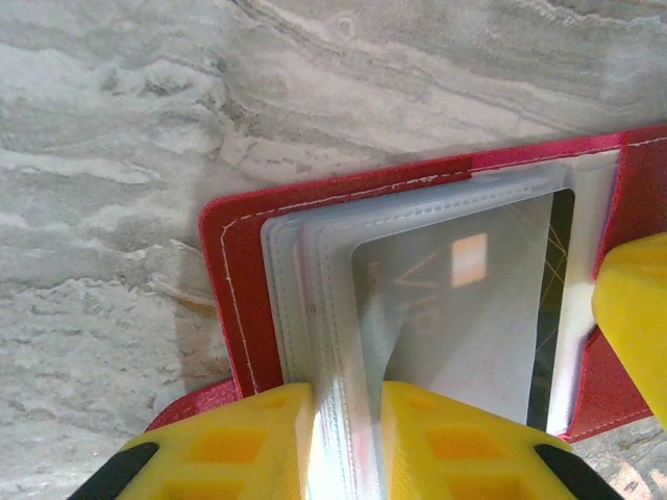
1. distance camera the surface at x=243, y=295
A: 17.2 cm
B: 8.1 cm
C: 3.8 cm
B: 8.1 cm
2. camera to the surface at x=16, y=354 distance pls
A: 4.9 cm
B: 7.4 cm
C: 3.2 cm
B: 7.4 cm
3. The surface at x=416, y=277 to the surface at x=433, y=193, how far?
1.9 cm
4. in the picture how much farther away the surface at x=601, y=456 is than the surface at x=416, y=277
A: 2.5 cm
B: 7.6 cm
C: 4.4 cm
B: 7.6 cm
